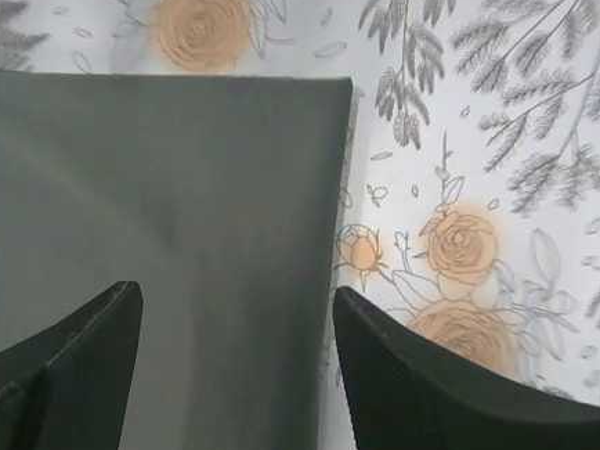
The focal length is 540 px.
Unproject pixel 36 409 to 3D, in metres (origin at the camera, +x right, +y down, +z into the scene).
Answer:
(-0.037, 0.026, 0.072)

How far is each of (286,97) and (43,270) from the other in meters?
0.134

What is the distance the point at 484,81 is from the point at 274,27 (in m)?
0.087

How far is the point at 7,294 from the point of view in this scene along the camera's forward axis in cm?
23.9

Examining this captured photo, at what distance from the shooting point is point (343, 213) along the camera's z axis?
22.5 cm

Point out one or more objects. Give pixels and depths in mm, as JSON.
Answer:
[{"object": "dark charcoal grey cloth t-shirt", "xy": [111, 198], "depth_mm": 231}]

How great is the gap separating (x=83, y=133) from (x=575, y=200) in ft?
0.663

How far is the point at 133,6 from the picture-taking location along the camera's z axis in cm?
23.3

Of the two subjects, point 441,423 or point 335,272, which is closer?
point 441,423

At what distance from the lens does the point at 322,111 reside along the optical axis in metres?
0.225

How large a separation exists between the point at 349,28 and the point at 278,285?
0.109 meters

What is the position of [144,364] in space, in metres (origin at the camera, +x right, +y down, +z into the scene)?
(-0.069, 0.062, 0.232)

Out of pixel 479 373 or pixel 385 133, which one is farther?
pixel 385 133

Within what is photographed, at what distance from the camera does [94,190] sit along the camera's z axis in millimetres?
231

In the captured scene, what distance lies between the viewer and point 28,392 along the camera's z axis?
72 mm

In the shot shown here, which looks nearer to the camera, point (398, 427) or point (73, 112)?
point (398, 427)

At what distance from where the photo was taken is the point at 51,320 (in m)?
0.236

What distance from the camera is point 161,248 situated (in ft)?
0.759
